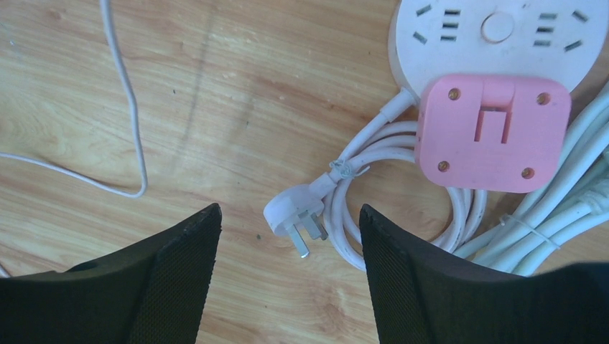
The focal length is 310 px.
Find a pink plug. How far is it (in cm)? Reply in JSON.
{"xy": [495, 133], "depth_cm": 15.0}
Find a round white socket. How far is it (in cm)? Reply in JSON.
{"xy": [495, 29], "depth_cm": 15.6}
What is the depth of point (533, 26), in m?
0.154
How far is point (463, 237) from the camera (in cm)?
19.7
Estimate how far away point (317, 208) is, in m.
0.190
